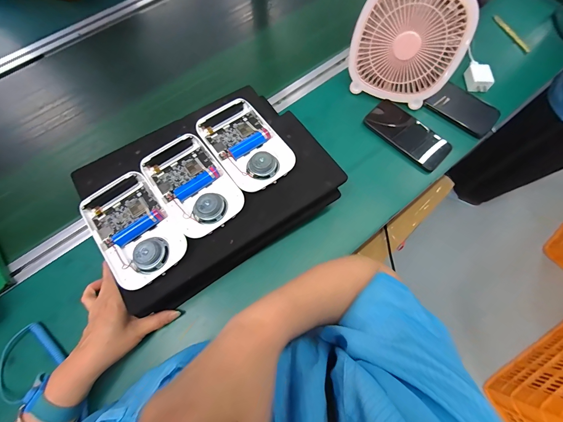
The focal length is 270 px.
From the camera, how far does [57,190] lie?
47.9 centimetres

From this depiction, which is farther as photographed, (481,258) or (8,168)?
(481,258)

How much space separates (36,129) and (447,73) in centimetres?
77.3

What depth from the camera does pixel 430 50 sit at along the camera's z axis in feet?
1.538

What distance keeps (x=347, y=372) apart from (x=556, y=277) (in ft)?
4.784

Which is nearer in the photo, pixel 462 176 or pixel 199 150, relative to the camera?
pixel 199 150

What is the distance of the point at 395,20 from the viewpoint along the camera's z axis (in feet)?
1.493

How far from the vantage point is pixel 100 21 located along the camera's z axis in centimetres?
62.8

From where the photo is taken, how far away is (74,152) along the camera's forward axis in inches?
19.75

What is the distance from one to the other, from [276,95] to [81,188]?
0.385 meters

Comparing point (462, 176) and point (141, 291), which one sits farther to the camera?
point (462, 176)

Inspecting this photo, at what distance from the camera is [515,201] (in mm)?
1180

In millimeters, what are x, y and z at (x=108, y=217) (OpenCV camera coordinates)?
(-239, 9, 374)

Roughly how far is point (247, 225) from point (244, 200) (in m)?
0.035

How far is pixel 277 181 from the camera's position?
0.387m

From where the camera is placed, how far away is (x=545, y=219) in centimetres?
113.6

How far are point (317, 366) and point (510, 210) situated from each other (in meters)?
1.369

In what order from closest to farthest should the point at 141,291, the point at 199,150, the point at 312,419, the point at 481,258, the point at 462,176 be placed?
1. the point at 312,419
2. the point at 141,291
3. the point at 199,150
4. the point at 462,176
5. the point at 481,258

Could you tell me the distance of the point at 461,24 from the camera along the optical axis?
43.5 cm

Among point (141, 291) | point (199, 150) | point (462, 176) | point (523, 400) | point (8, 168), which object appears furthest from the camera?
point (462, 176)

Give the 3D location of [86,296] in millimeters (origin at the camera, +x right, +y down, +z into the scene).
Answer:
(-289, 127, 401)

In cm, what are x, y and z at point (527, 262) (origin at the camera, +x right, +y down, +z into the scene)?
(108.5, 22.6, 119.1)

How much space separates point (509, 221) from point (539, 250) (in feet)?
0.587
